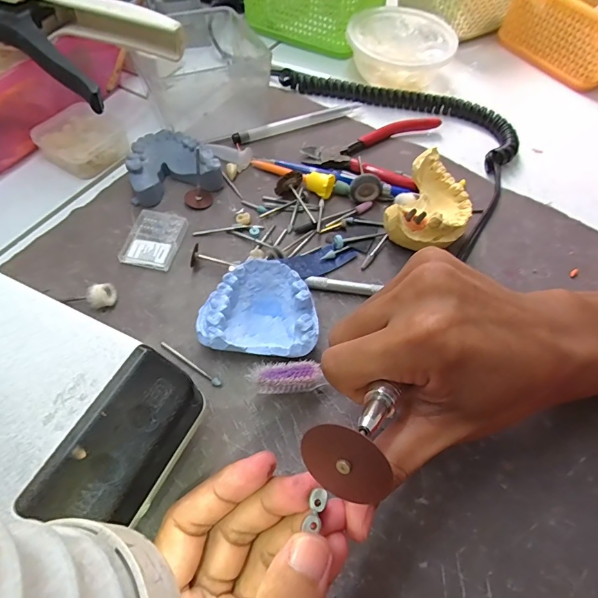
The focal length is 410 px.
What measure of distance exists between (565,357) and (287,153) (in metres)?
0.266

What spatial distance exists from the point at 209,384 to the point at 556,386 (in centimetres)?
17.9

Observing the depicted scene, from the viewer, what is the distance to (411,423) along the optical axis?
16.6 cm

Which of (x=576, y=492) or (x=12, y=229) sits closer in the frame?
(x=576, y=492)

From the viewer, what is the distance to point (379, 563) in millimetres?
192

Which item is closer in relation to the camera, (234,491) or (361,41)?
(234,491)

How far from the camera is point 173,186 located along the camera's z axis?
1.073ft

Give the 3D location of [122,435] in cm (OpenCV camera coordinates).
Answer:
(-7.1, 5.5, 16.3)

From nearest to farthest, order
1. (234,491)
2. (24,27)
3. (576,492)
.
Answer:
(234,491) < (576,492) < (24,27)

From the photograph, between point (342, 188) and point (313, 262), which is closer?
point (313, 262)

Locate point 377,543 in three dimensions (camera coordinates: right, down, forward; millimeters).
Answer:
(40, 123, 197)

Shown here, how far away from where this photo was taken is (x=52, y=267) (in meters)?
0.279

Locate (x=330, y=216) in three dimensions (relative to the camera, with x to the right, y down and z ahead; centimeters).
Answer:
(2.4, -6.4, 31.7)

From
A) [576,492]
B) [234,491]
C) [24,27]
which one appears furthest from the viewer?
[24,27]

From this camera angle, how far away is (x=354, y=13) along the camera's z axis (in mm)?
412

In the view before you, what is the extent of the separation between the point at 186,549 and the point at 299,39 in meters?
0.476

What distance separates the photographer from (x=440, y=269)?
0.527ft

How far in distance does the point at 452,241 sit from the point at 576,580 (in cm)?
20.7

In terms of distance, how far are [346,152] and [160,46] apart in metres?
0.161

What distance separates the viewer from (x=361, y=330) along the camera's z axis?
17.7 centimetres

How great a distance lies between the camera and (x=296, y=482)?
150mm

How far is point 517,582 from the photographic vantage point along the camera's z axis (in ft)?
0.622

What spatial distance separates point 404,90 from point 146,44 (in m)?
0.231
